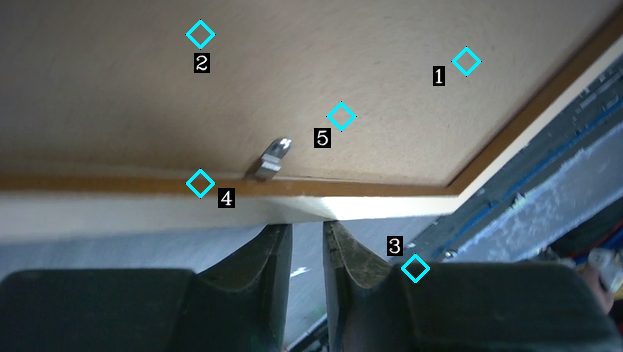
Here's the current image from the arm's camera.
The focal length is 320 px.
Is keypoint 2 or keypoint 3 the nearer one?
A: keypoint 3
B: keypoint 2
A
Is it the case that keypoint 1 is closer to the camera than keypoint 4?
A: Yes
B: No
B
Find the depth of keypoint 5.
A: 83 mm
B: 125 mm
B
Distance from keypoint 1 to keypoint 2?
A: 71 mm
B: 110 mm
B
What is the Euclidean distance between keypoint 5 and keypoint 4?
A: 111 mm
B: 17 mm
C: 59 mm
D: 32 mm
C
